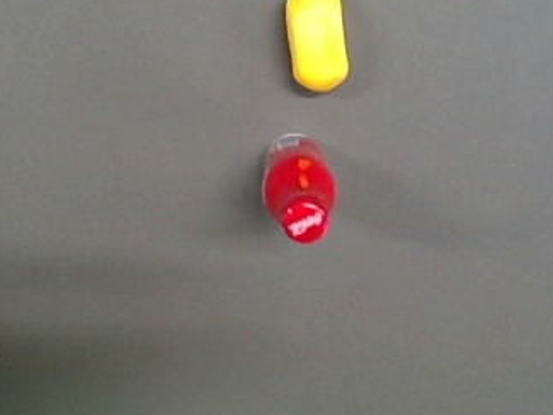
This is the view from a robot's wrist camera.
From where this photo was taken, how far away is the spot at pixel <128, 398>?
about 62.3 cm

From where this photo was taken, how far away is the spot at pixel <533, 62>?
about 55.7 cm

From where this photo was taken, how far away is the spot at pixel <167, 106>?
about 55.4 cm

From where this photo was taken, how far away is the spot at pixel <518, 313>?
about 61.4 cm

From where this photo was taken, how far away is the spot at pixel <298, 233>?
about 39.2 cm

